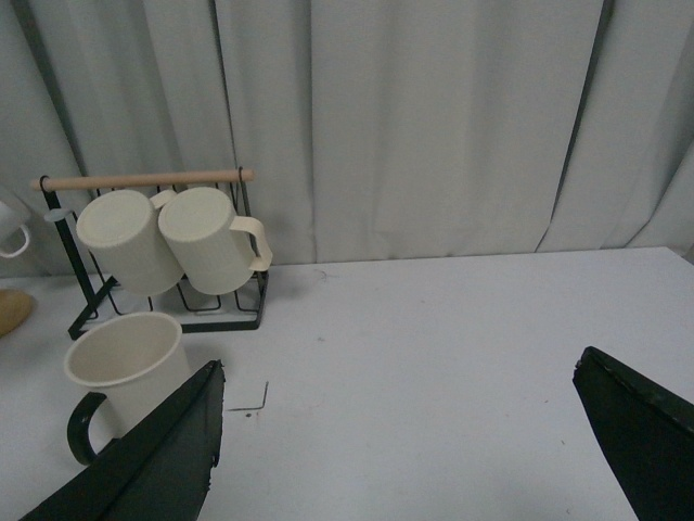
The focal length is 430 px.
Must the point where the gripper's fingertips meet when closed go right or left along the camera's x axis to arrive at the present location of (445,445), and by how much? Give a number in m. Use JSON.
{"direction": "right", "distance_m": 0.078}

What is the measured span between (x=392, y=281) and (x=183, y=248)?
0.294m

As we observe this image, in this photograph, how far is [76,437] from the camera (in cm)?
31.7

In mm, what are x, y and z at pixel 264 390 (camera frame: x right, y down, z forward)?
(-85, 127, 439)

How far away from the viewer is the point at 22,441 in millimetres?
392

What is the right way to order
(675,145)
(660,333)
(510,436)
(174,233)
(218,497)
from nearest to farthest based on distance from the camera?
(218,497) < (510,436) < (174,233) < (660,333) < (675,145)

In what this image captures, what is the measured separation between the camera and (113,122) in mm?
487

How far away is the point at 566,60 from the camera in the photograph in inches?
19.03

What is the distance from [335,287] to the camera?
1.968 feet

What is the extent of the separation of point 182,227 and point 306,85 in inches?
8.48

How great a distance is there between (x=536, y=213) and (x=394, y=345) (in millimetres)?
297

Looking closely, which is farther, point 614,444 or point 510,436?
point 510,436

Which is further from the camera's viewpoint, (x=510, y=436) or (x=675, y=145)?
(x=675, y=145)

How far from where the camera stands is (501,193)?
591 millimetres

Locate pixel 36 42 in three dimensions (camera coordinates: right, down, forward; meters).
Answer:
(-0.334, -0.239, 0.459)

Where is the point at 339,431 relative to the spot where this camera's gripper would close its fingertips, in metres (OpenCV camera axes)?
(-0.015, 0.129, 0.295)

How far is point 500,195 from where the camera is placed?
1.948 ft

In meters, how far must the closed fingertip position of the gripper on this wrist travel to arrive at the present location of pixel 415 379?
0.368

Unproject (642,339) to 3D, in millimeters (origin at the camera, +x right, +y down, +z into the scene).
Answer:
(341, 85, 495)

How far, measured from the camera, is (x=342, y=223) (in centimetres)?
60.9

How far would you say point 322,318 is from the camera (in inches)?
21.26

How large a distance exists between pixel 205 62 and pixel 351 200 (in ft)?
0.786

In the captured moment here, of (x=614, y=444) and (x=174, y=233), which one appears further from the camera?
(x=174, y=233)

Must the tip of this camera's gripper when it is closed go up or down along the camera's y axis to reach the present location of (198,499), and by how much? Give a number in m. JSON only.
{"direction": "down", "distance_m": 0.024}

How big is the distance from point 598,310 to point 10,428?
0.658m

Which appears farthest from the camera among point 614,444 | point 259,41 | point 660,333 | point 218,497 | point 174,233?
point 660,333

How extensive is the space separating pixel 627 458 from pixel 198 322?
51.0 centimetres
